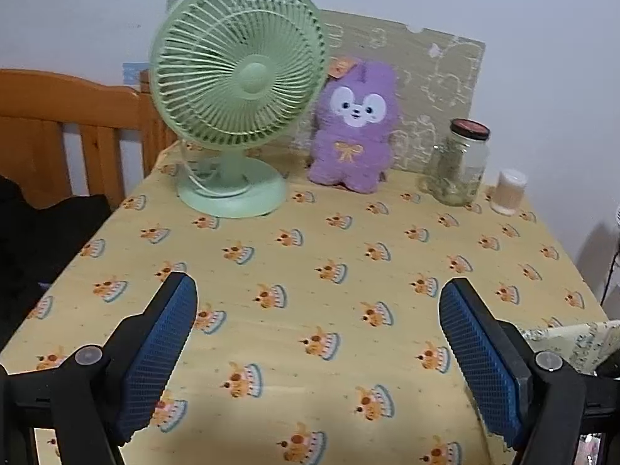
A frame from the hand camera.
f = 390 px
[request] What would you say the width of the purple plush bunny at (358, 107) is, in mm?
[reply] 126
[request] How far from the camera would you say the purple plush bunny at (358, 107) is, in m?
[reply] 0.623
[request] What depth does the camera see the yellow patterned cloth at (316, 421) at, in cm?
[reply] 27.6
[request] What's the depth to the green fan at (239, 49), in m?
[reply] 0.396
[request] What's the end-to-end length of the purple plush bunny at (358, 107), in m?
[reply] 0.220
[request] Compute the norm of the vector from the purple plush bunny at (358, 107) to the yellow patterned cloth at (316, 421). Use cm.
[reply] 47.5
